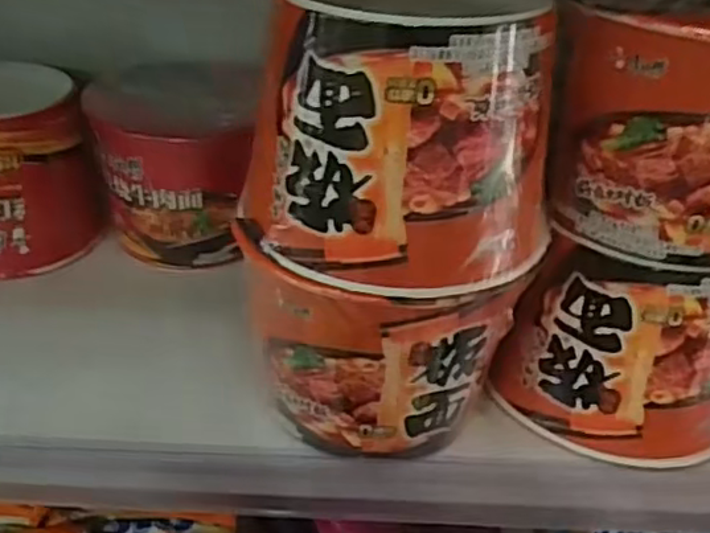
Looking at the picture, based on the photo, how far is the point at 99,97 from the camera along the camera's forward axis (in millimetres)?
494

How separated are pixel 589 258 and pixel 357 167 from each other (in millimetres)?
136

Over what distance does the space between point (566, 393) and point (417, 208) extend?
156mm

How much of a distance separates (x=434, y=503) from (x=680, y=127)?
0.312 metres

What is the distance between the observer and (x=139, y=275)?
513 mm

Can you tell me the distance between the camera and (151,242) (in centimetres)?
50.7

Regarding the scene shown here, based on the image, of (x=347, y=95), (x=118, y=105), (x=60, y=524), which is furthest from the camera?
(x=60, y=524)

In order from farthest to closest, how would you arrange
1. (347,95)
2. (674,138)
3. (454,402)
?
(454,402), (674,138), (347,95)

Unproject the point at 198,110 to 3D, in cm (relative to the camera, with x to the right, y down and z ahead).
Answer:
(-9.9, -9.9, 48.5)

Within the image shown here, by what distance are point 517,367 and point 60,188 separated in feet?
1.014

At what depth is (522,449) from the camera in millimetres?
406

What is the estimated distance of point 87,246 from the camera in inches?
20.55

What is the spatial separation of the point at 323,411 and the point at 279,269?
8.2 centimetres

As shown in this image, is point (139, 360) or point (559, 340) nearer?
point (559, 340)

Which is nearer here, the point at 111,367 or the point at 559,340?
the point at 559,340

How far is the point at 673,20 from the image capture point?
0.996 ft

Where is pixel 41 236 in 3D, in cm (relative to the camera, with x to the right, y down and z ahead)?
(-20.5, -2.0, 49.6)

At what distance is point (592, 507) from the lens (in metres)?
0.543

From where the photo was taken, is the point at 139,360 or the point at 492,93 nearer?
the point at 492,93

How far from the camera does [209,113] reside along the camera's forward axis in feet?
1.583

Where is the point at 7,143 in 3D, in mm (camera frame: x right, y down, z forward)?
(-214, -76, 465)

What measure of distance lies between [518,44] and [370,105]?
0.198 ft

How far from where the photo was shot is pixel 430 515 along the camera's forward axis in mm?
534
